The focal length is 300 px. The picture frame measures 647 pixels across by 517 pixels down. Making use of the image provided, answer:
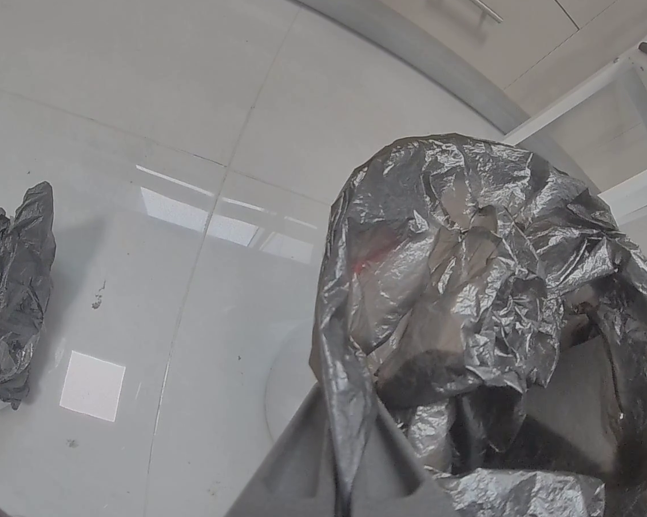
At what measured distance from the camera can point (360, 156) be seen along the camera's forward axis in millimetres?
435

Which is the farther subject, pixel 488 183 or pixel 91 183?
pixel 91 183

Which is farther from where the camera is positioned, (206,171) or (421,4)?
(421,4)

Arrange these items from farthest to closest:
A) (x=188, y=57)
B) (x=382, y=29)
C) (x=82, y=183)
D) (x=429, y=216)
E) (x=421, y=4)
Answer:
(x=382, y=29) > (x=421, y=4) > (x=188, y=57) > (x=82, y=183) > (x=429, y=216)

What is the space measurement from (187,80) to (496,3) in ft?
1.815

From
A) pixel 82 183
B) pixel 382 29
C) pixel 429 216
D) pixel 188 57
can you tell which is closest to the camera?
pixel 429 216

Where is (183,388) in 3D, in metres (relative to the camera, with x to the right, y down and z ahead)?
(-0.129, 0.122, 0.252)

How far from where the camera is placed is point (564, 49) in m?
0.405

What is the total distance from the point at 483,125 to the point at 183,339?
31.96 inches

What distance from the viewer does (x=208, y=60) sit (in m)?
0.358

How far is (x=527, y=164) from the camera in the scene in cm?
9.2

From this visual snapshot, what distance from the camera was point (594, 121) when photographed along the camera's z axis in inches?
21.06

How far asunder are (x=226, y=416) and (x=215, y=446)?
1.21 inches

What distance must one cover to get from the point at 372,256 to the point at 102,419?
0.938 ft

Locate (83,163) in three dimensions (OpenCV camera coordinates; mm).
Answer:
(-258, -96, 256)

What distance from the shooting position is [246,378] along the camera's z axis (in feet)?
0.917

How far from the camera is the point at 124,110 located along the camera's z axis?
0.289 m

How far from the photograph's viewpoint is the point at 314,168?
386 millimetres

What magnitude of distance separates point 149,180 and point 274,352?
0.738ft

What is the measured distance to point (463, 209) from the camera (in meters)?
0.085

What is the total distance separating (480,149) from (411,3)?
55.5cm

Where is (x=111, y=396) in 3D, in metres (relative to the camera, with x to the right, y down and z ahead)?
(-0.188, 0.126, 0.221)

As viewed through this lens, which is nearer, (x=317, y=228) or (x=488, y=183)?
(x=488, y=183)
